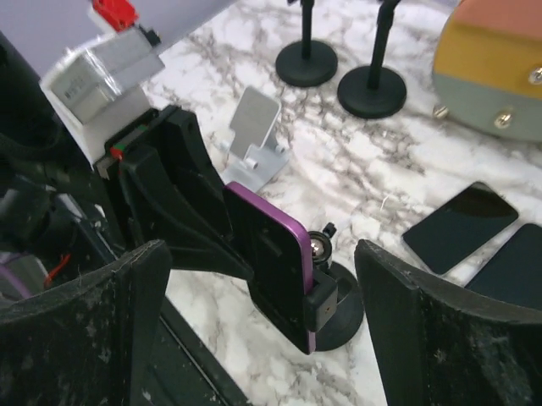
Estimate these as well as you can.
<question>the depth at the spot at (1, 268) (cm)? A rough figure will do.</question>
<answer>49 cm</answer>
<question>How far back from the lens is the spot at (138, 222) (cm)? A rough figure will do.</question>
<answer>22 cm</answer>
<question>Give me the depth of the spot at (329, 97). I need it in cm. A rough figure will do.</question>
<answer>56 cm</answer>
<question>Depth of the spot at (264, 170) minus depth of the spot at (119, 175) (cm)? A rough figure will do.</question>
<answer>31 cm</answer>
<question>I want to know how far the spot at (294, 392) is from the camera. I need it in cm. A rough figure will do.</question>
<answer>38 cm</answer>
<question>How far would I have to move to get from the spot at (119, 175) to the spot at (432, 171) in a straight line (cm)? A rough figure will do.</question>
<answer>43 cm</answer>
